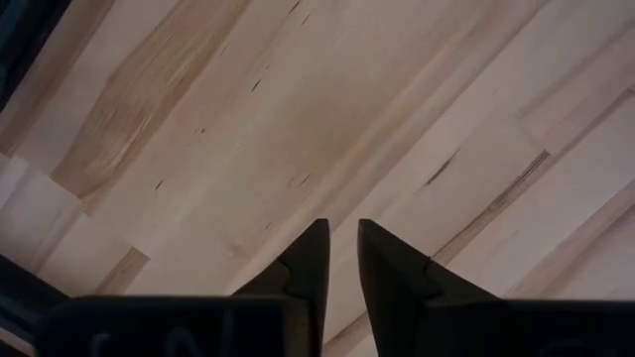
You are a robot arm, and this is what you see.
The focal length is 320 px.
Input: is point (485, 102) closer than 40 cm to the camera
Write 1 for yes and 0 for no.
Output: 1
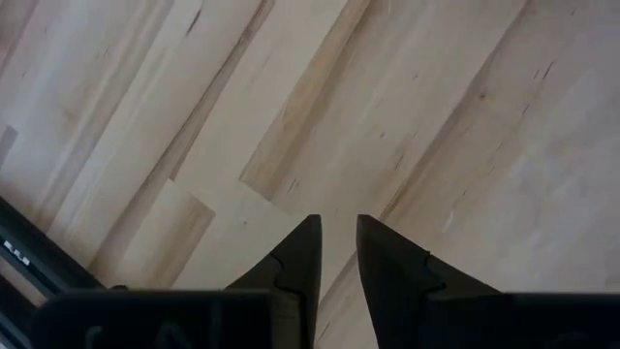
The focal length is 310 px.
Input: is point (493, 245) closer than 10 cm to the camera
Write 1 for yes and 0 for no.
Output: 0
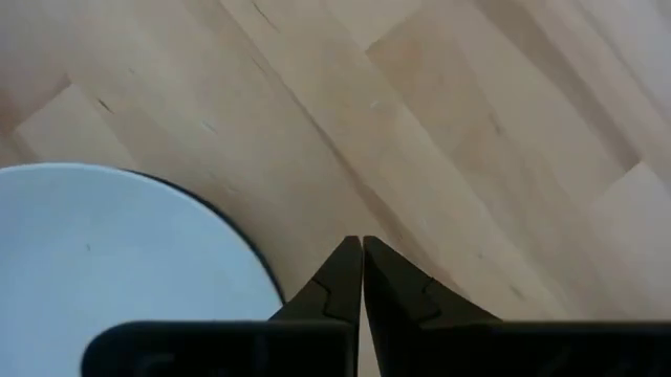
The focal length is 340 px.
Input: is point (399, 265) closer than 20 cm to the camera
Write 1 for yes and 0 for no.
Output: 1
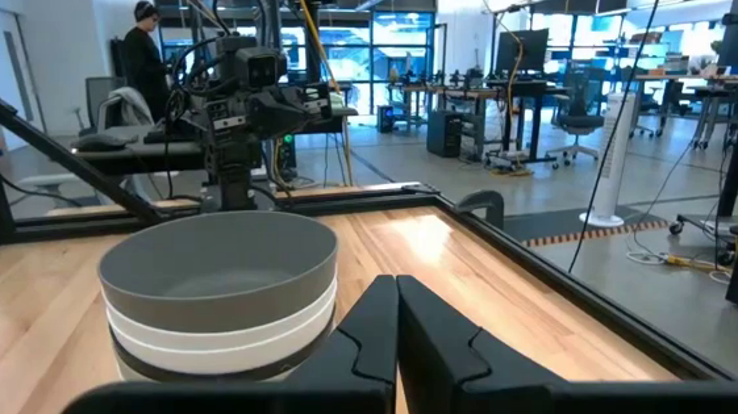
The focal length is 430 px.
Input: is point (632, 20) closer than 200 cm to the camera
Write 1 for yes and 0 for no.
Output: 0
